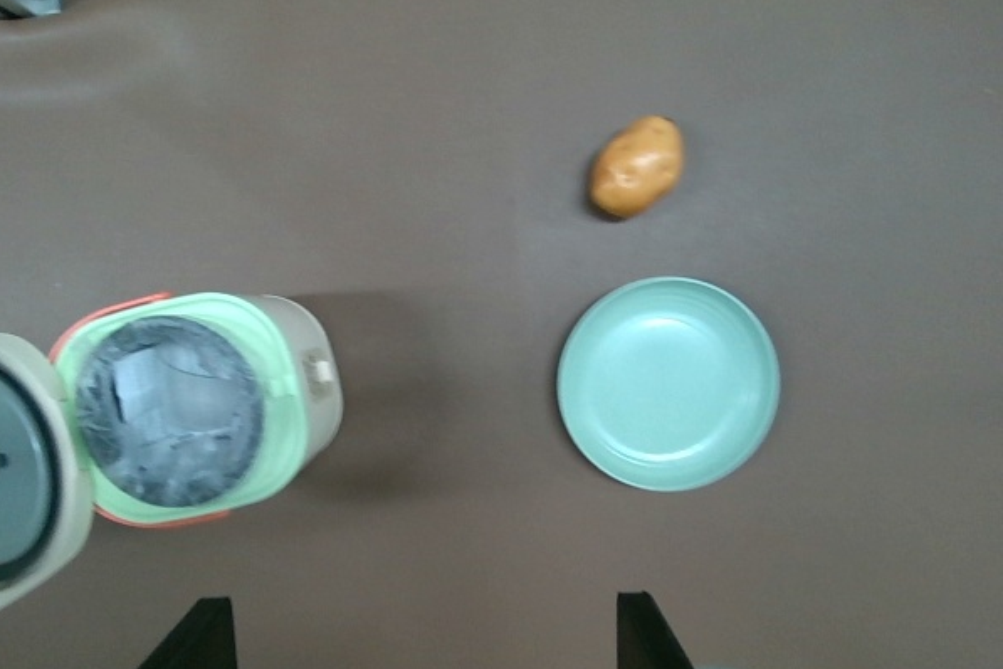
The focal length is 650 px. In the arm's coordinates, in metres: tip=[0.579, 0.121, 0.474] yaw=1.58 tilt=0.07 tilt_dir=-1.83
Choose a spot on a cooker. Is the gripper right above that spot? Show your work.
Cooker: at (195, 405)
Where the gripper would land: (500, 365)
Offset right in the image ≈ -0.209 m
Offset up in the image ≈ -0.004 m
Image right, in the arm's axes = (cos(yaw), sin(yaw)) = (cos(1.58), sin(1.58)) = (-0.009, 1.000)
Image up, in the arm's axes = (-sin(yaw), cos(yaw)) = (-1.000, -0.009)
Move = offset right * image right + offset up * image up = -0.209 * (-0.009, 1.000) + (-0.004) * (-1.000, -0.009) = (0.006, -0.209) m
New position = tip + move = (0.579, 0.121) + (0.006, -0.209) = (0.585, -0.088) m
Length of the move = sqrt(0.006^2 + (-0.209)^2) = 0.209 m
Lined up (within 0.02 m)? 0.209 >= 0.02, so no
